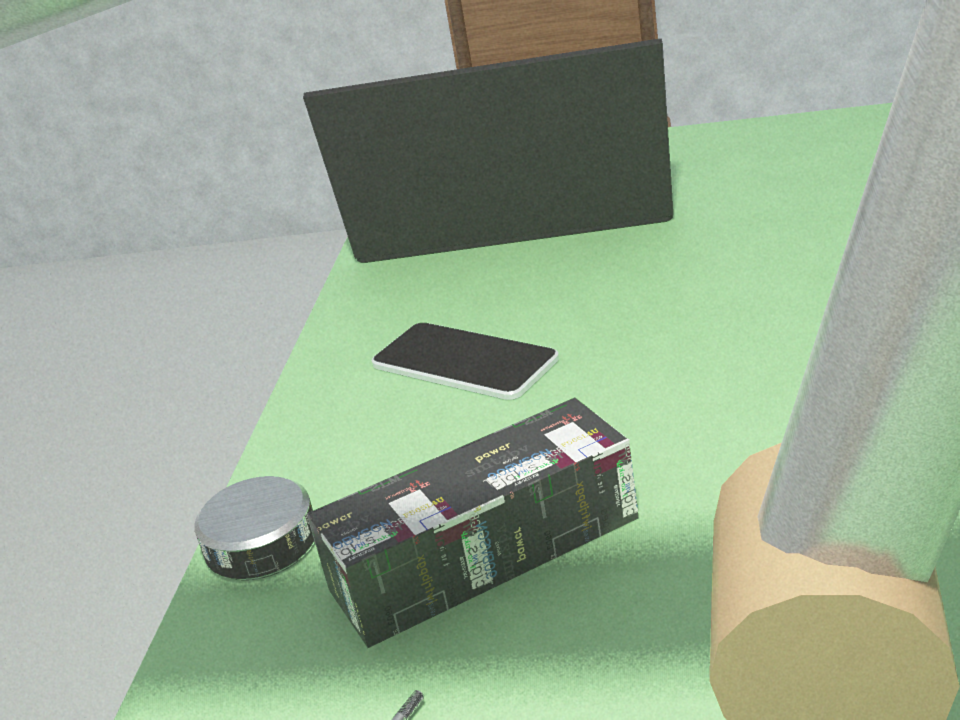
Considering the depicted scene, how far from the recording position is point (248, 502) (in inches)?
35.35

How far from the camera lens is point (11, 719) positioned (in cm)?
199.8

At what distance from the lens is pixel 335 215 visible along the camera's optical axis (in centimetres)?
348.1

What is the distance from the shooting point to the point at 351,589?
0.770 meters

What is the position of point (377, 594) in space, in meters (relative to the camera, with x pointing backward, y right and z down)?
(-0.781, -0.065, 0.149)

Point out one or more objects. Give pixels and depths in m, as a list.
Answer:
- box (473, 518): 0.794 m
- can (255, 528): 0.869 m

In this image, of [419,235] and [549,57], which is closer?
[549,57]

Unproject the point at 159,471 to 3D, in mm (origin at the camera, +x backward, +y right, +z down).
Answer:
(-2565, -668, 233)

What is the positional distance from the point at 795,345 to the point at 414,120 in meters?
0.416

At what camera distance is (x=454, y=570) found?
80.4 cm

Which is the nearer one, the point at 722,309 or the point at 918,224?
the point at 918,224

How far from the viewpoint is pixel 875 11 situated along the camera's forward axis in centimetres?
305.7

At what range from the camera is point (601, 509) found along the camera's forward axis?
84.4cm

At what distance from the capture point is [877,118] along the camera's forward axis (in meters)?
1.415

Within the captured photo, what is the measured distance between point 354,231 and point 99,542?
1356 millimetres

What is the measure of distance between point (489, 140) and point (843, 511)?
809 millimetres

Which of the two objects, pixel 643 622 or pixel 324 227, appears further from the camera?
pixel 324 227

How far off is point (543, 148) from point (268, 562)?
52.5cm
